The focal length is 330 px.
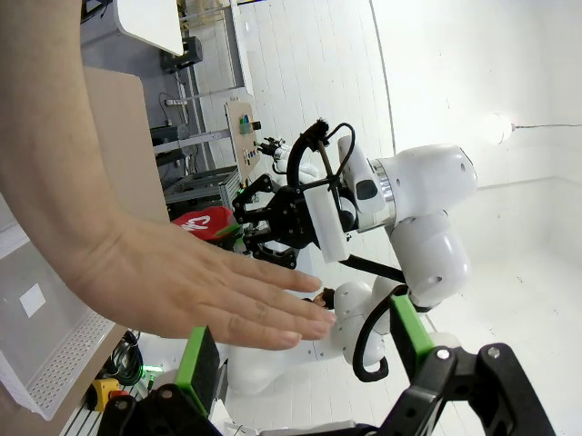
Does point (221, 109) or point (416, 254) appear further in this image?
point (221, 109)

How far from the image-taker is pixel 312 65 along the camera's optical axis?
3778 mm

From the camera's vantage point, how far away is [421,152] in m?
0.382

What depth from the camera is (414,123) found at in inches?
152.97

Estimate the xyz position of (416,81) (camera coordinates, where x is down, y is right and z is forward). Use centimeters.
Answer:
(-178.4, 156.0, 368.8)

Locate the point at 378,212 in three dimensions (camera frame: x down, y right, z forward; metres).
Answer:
(-0.013, 0.101, 0.375)

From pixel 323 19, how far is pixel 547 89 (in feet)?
10.812

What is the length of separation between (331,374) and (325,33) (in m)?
3.947

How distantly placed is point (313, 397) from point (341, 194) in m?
3.103

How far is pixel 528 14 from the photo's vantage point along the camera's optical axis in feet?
9.955

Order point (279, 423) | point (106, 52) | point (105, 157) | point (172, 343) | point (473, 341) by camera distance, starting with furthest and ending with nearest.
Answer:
point (473, 341) → point (279, 423) → point (106, 52) → point (172, 343) → point (105, 157)

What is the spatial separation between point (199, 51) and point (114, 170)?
9.975 ft

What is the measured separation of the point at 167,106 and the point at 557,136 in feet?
16.977

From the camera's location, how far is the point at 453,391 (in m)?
0.091

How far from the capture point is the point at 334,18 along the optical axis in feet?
11.565

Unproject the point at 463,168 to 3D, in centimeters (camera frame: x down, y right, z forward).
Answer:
(-6.9, 21.6, 37.3)

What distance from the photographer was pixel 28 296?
38.2 cm

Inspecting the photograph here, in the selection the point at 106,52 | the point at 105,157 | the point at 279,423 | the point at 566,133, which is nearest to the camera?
the point at 105,157

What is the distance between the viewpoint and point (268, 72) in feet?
12.614

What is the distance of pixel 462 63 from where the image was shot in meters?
3.495

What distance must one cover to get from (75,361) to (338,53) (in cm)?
412.2

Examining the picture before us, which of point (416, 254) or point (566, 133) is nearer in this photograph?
point (416, 254)

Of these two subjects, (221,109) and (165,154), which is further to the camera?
(221,109)
